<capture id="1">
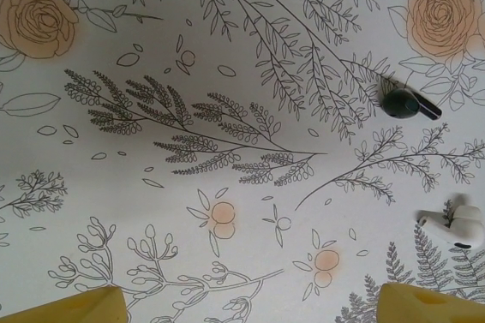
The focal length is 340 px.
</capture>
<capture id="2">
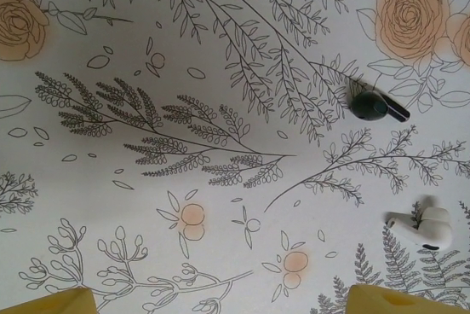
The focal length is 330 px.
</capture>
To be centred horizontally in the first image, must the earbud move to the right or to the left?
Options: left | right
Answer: left
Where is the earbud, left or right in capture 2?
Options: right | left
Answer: right
